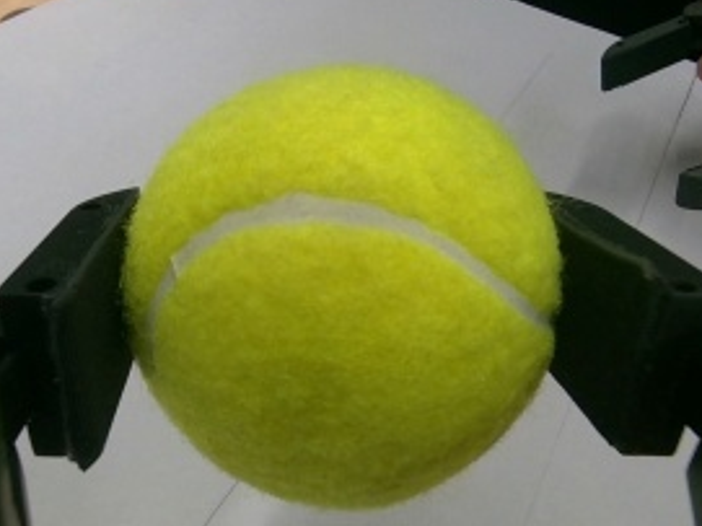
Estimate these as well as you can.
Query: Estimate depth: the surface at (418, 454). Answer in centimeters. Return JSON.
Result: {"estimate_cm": 6.5}
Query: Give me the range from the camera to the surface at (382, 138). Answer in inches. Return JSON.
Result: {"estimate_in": 2.3}
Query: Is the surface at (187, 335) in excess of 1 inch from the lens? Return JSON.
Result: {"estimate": true}
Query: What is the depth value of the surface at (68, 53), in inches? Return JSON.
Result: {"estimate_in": 13.1}
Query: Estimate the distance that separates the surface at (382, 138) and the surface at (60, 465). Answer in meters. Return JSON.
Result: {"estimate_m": 0.182}
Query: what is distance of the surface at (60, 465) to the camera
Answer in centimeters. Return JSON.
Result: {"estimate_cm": 18.4}
